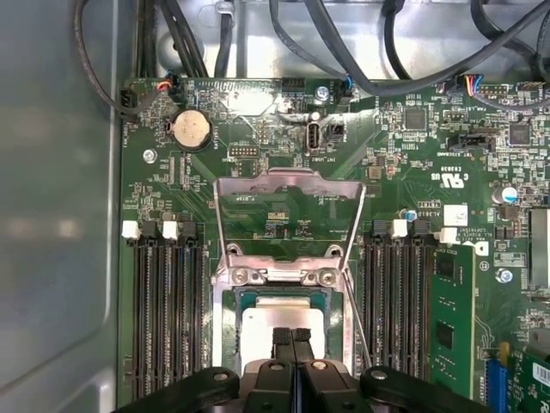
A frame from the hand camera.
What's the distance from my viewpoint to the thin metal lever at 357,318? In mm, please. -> Around 183 mm.
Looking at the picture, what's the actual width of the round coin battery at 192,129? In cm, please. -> Something like 2.4 cm.
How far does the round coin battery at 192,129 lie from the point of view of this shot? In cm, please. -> It's about 18.1 cm away.
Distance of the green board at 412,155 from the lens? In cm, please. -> Close to 18.6 cm.
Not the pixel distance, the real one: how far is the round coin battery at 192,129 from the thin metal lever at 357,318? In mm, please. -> I'd say 134 mm.
